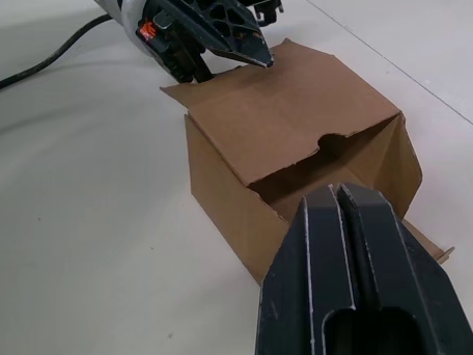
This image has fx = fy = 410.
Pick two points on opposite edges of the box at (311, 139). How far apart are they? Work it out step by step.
True size: about 13.6 cm
Opposite edges: (193, 194), (391, 103)
Size in the image = sqrt((391 - 193)^2 + (194 - 103)^2) = 218 px
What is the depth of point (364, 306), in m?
0.06
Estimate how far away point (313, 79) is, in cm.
25.0
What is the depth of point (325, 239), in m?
0.07
